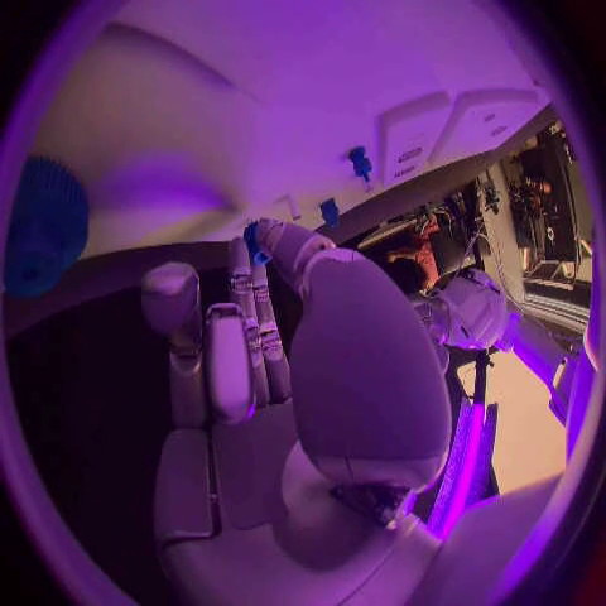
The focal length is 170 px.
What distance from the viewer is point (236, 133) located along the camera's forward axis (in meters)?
0.062

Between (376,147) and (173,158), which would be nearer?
(173,158)

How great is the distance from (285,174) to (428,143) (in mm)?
129

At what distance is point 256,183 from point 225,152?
0.125 feet

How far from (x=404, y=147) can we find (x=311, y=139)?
83 mm

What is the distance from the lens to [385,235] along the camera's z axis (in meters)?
1.357

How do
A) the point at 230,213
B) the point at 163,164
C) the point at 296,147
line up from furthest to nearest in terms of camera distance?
1. the point at 230,213
2. the point at 296,147
3. the point at 163,164

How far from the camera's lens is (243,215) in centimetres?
13.8

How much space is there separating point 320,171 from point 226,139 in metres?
0.082

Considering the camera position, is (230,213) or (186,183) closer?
(186,183)

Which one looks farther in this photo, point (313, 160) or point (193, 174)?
point (313, 160)

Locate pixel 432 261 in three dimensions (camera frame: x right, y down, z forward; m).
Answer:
(1.243, -0.301, 1.268)

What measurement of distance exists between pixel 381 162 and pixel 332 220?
0.245ft

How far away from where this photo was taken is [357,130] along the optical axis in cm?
8.7

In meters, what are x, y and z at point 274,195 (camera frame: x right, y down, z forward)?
(-0.019, -0.072, 0.131)

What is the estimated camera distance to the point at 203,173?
0.075 m

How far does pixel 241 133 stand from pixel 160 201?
0.056 metres

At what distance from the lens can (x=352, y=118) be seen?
7.5cm

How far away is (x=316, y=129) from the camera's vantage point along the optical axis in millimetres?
79

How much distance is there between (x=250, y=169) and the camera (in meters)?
0.091

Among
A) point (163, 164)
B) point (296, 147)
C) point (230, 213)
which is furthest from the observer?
point (230, 213)

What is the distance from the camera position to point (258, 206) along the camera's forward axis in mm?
137

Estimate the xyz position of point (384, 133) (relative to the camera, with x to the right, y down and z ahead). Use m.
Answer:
(0.060, -0.094, 0.087)
